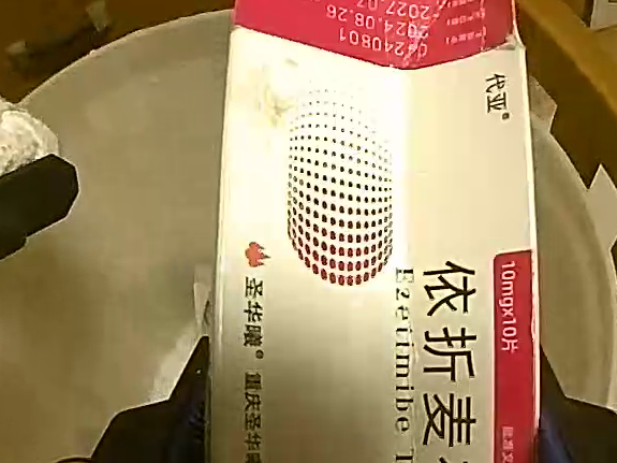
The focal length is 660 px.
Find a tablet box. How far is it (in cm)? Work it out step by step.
Pixel: (379, 287)
Opposite edges: (211, 310), (537, 320)
Span in pixels = √((537 - 211)² + (320 - 310)²) = 326 px
True span ≈ 4.9 cm
Depth = focal length × true span / span in pixels = 660 × 4.9 / 326 = 9.9 cm
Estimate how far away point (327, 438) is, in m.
0.09
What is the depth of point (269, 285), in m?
0.09
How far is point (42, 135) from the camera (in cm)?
15.8
